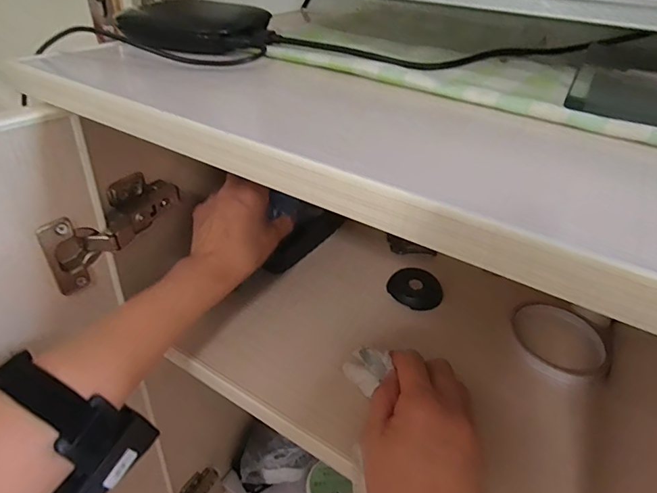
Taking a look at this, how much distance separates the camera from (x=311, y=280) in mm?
456

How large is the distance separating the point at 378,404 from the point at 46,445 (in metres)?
0.197

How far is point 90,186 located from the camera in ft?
1.017

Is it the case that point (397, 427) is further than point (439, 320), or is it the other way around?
point (439, 320)

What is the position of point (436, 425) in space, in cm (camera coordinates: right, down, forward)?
(6.6, 10.8, 27.9)

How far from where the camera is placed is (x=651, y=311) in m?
0.137

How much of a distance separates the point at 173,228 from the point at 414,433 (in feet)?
0.874

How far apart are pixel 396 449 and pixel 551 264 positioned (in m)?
0.177

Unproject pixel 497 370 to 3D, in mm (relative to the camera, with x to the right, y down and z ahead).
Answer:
(145, 105, 391)

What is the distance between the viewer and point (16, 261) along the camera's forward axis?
11.79 inches

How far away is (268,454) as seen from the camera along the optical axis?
669mm

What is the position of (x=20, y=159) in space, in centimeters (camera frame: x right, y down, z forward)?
(-18.9, -5.4, 26.9)

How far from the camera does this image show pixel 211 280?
34.0 centimetres

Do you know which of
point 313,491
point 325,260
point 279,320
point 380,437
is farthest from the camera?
point 313,491

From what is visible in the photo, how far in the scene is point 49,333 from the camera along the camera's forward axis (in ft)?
1.072

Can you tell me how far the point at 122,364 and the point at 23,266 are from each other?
3.92 inches

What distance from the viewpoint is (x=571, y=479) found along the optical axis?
0.318 meters

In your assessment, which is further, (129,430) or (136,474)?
(136,474)

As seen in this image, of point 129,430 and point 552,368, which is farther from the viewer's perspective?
point 552,368

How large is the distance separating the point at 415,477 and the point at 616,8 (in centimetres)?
28.8

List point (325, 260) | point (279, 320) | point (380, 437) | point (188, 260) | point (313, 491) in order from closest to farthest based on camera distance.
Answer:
1. point (380, 437)
2. point (188, 260)
3. point (279, 320)
4. point (325, 260)
5. point (313, 491)

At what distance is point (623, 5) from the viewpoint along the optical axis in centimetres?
24.2

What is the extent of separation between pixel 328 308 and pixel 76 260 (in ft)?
0.717
